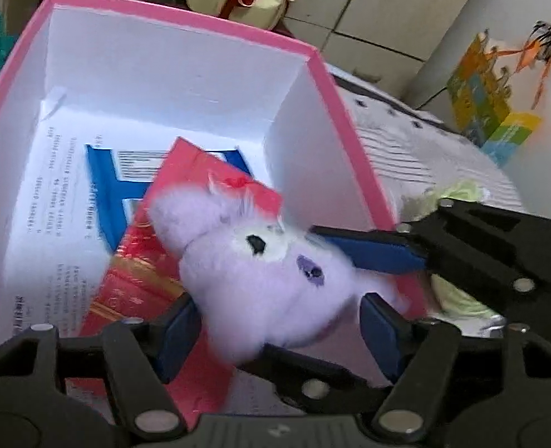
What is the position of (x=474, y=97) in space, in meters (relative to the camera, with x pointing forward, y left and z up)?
(0.841, -0.455, 0.283)

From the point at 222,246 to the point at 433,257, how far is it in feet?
0.287

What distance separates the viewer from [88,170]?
0.258 metres

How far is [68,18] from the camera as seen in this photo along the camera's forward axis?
236 millimetres

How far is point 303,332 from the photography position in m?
0.147

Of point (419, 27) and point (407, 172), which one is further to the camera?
point (419, 27)

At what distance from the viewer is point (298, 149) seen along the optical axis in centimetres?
30.5

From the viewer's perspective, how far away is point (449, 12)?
3.257ft

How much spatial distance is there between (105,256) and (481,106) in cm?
84.2

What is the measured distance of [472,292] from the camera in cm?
15.2

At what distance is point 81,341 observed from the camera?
0.091 meters

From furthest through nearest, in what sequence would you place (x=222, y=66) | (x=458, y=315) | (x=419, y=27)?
(x=419, y=27) > (x=458, y=315) > (x=222, y=66)

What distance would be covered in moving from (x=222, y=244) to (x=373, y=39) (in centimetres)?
106.4

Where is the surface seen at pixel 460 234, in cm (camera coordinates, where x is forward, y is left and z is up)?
(17.2, -8.2, -0.5)

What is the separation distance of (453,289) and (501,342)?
241 mm

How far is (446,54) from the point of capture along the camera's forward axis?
107.7 cm

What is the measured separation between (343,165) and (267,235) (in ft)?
0.353

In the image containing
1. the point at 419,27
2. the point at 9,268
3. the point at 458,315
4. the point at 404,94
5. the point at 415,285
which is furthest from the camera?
the point at 404,94

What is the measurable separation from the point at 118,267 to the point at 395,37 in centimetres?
107.3

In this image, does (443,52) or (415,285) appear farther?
(443,52)

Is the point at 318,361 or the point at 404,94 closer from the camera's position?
the point at 318,361

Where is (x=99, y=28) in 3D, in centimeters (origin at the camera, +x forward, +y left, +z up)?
(24.9, 12.3, 13.5)

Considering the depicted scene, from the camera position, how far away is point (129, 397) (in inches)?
2.59
